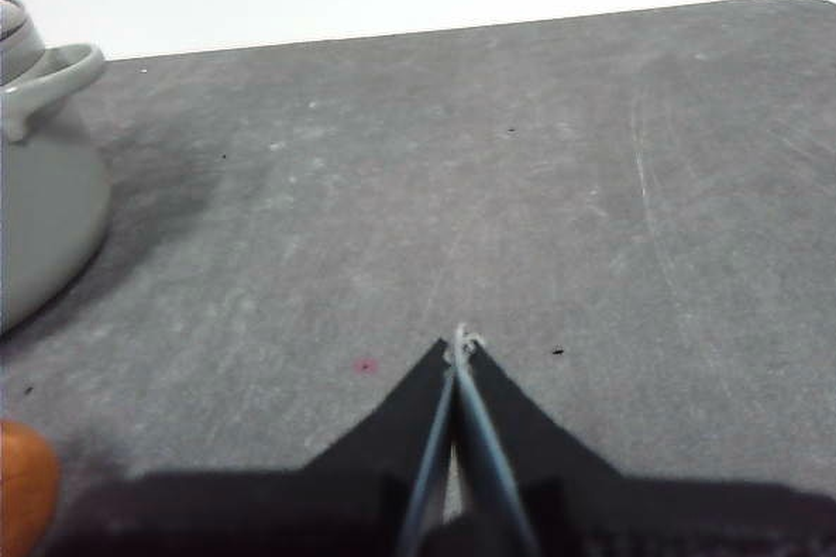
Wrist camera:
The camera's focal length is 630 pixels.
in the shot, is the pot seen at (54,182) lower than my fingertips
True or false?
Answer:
False.
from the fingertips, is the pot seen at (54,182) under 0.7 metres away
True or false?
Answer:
True.
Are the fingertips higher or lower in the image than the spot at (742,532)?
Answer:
Higher.
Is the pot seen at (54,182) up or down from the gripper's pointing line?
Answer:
Down.
